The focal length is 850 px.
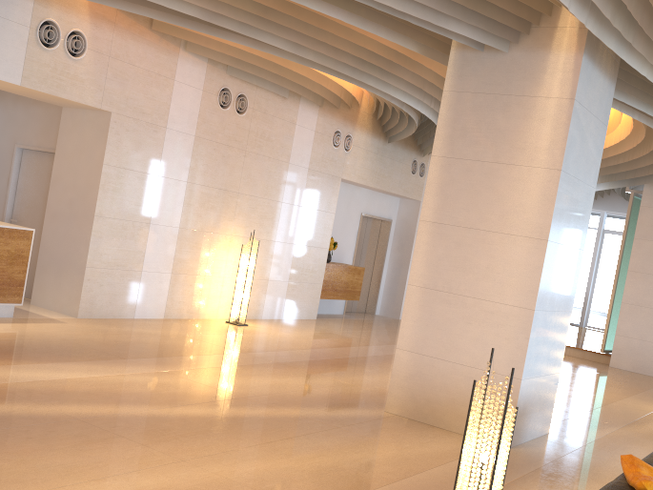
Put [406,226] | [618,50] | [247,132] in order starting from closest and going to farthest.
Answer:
1. [618,50]
2. [247,132]
3. [406,226]

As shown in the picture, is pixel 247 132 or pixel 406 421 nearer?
pixel 406 421

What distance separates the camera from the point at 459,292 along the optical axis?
310 inches

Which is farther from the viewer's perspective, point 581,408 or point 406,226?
point 406,226

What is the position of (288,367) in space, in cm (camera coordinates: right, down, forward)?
(-44, 141, 967)

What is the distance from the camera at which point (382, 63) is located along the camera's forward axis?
10256 mm

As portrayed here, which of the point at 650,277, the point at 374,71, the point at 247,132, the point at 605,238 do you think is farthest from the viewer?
the point at 605,238

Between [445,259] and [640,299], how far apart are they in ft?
31.4

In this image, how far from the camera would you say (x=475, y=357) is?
305 inches

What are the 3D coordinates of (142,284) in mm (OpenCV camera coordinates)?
(-2490, 535, 11334)

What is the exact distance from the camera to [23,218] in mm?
11516

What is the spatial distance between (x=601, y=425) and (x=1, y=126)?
8.78 m

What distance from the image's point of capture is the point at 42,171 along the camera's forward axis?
11.4 metres

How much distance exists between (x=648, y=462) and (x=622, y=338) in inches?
465

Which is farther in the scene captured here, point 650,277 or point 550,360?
point 650,277

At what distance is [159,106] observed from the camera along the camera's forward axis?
1108 centimetres

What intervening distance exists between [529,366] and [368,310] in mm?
10876

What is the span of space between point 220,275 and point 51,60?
4.42m

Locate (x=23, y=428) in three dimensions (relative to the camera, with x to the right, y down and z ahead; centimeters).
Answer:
(-199, 120, 544)

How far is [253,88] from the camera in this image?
501 inches

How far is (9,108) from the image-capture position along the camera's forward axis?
1169cm

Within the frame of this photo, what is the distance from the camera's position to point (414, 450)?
6.83m

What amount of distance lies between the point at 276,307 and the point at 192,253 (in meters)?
2.55
